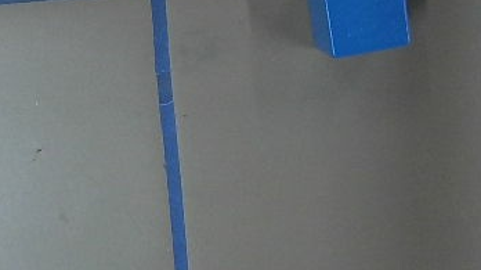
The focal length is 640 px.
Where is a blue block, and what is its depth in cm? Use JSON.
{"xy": [360, 7], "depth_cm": 39.2}
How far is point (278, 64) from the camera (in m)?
0.449
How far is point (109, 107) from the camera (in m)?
0.454
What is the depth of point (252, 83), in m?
0.451
